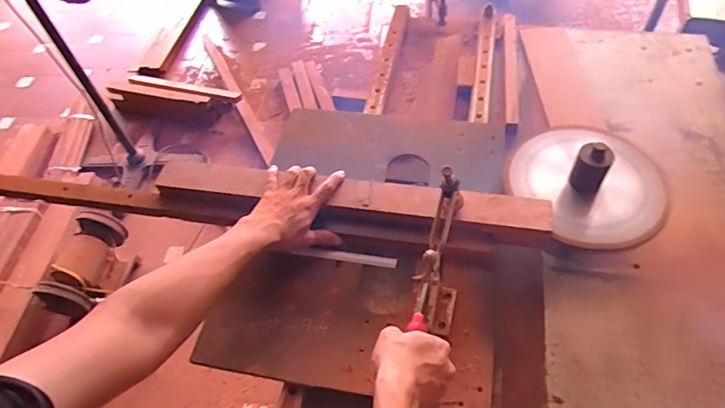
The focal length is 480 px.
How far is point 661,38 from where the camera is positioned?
1.043 meters

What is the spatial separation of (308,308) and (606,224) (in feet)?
1.471

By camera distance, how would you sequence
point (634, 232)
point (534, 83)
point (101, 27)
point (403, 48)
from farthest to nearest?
point (101, 27) > point (403, 48) > point (534, 83) > point (634, 232)

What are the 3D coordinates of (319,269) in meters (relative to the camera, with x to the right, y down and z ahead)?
(-0.064, 0.098, 0.712)

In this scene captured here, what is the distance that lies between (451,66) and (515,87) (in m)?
0.139

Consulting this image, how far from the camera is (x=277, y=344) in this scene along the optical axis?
64.7 cm

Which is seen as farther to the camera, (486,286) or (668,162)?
(668,162)

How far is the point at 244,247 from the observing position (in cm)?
58.5

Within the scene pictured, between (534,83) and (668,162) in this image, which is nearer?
(668,162)

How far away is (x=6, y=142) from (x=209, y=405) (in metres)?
1.490

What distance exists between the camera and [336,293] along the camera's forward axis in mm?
691

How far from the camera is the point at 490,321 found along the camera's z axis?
2.198 ft

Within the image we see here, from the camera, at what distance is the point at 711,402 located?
60.9cm

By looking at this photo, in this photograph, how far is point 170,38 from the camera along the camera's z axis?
255.9 cm

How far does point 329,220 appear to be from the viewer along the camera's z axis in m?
0.719

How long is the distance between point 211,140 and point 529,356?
1.741 m

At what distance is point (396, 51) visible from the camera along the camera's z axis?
105.3 centimetres

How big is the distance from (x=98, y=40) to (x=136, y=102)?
0.735m

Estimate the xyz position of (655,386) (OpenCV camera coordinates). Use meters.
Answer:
(0.384, 0.239, 0.626)

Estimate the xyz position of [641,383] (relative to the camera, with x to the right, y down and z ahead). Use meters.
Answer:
(0.368, 0.237, 0.630)

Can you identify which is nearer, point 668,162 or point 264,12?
point 668,162

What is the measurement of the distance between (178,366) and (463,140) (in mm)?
1128

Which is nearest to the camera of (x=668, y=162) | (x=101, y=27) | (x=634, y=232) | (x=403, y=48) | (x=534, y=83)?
(x=634, y=232)
